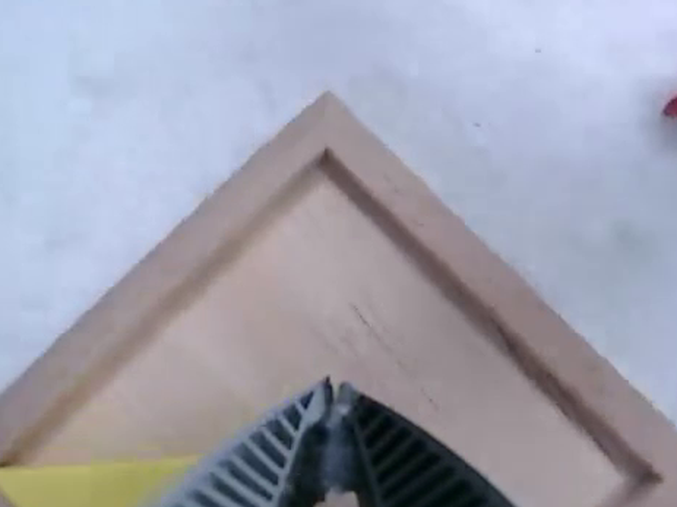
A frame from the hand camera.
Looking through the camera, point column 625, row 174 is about 5.5 in away.
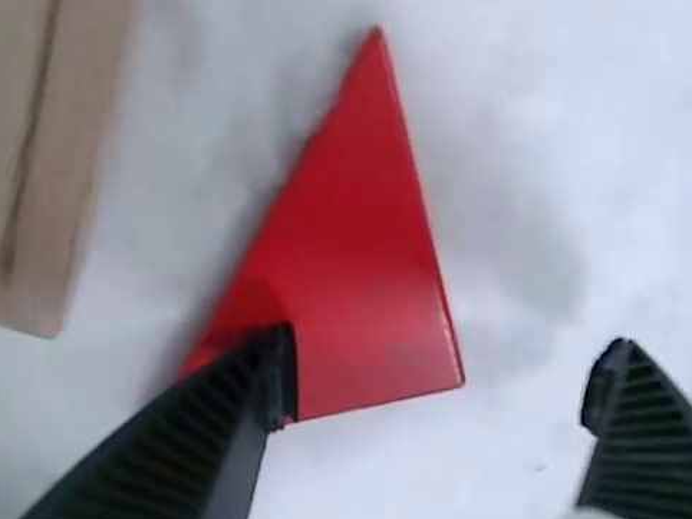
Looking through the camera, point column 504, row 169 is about 4.9 in away.
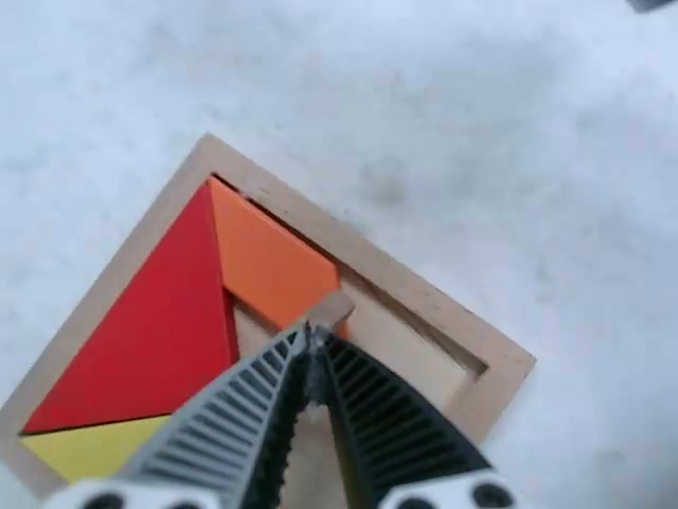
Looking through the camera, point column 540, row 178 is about 5.4 in away.
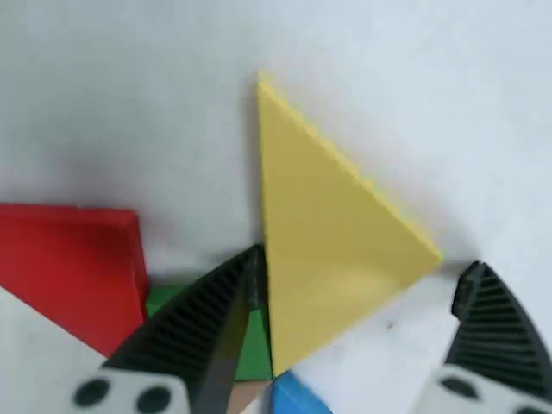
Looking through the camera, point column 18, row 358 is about 6.1 in away.
